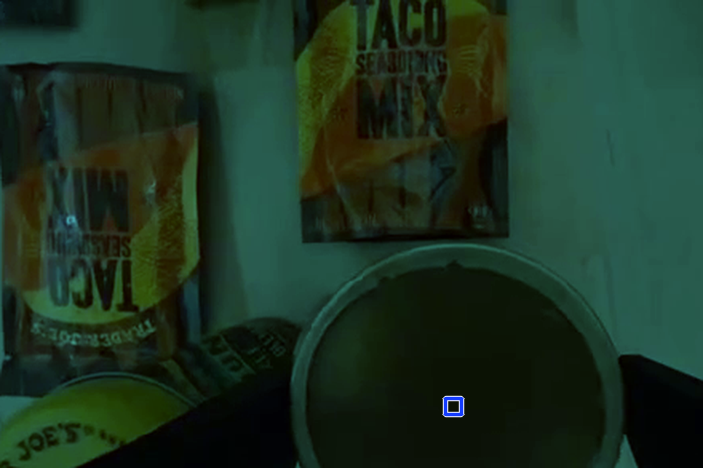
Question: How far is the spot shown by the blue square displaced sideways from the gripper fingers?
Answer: 3 mm left

